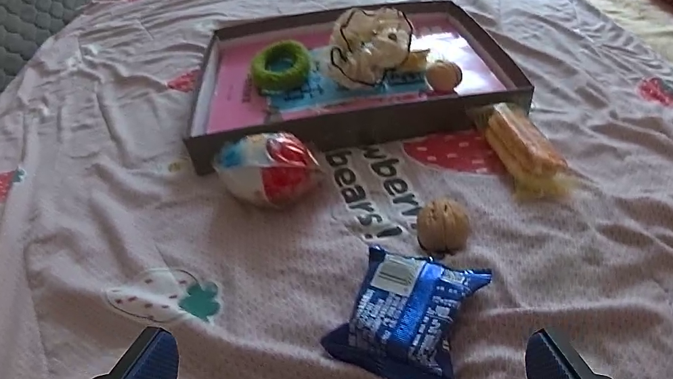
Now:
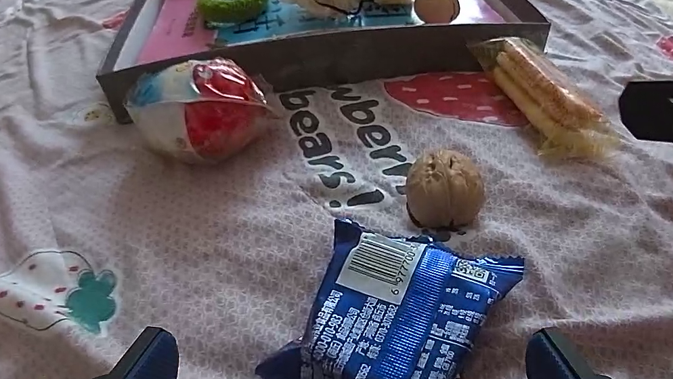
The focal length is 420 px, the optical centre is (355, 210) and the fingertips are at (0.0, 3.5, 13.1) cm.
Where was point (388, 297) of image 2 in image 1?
[402, 292]
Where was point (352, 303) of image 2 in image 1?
[380, 296]
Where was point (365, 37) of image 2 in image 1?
[388, 110]
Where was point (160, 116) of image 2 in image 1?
[242, 175]
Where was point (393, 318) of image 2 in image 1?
[404, 305]
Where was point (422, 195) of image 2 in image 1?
[426, 230]
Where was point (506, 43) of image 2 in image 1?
[494, 110]
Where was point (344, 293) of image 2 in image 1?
[375, 290]
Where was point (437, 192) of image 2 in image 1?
[435, 228]
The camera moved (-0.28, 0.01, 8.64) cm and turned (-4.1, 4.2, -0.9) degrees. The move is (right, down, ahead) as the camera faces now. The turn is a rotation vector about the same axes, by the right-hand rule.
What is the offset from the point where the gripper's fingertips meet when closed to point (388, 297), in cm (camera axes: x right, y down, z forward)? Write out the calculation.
In image 1: (402, 292)
Lens distortion: small
With the camera's turn undone = (402, 292) rotated by (4.1, -4.2, 0.9) degrees = (370, 261)
Parallax in y = 261 - 297 = -36 px
Pixels from centre = 261 - 210 = 51 px
Depth = (focal length * move down - pixels from centre * move ahead) / parallax = (420 * 0.01 - 51 * 8.64) / (-36) = (4.2 - 440.64) / (-36) = -436.44 / (-36) = 12.1 cm
Right of the camera = (x - centre x) * depth / focal length = (388 - 355) * 12.1 / 420 = 1.0 cm
Down from the camera = (y - centre y) * depth / focal length = (297 - 210) * 12.1 / 420 = 2.5 cm
From the fingertips = (right, down, depth) - fingertips = (1.0, 2.5, 12.1) - (0.0, 3.5, 13.1) = (1.0, -1.0, -1.0) cm
Between the fingers? maybe
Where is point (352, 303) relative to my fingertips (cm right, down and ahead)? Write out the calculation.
In image 1: (380, 296)
Lens distortion: small
With the camera's turn undone = (380, 296) rotated by (4.1, -4.2, 0.9) degrees = (348, 265)
Parallax in y = 265 - 303 = -38 px
Pixels from centre = 265 - 210 = 55 px
Depth = (focal length * move down - pixels from centre * move ahead) / parallax = (420 * 0.01 - 55 * 8.64) / (-38) = (4.2 - 475.2) / (-38) = -471 / (-38) = 12.4 cm
Right of the camera = (x - centre x) * depth / focal length = (352 - 355) * 12.4 / 420 = -0.1 cm
Down from the camera = (y - centre y) * depth / focal length = (303 - 210) * 12.4 / 420 = 2.7 cm
From the fingertips = (right, down, depth) - fingertips = (-0.1, 2.7, 12.4) - (0.0, 3.5, 13.1) = (-0.1, -0.8, -0.7) cm
Between the fingers? yes
